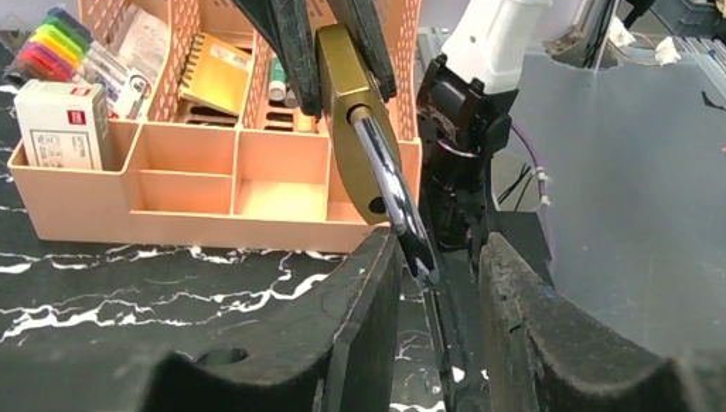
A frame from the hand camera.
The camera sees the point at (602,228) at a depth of 25.1 in.
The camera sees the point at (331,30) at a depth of 7.2 in.
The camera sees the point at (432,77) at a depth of 21.8 in.
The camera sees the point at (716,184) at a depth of 27.8 in.
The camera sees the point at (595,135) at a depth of 29.3 in.
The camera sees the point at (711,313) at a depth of 22.6 in.
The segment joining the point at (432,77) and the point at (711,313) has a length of 14.3 in.
